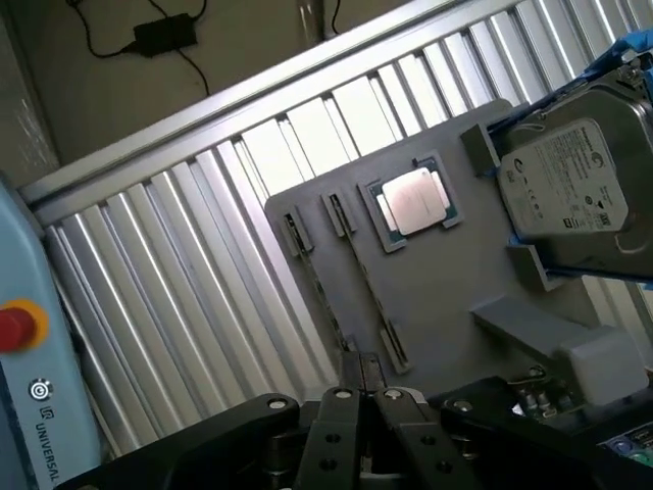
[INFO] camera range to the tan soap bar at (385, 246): tan soap bar not visible
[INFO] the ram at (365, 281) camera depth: 12.4 inches
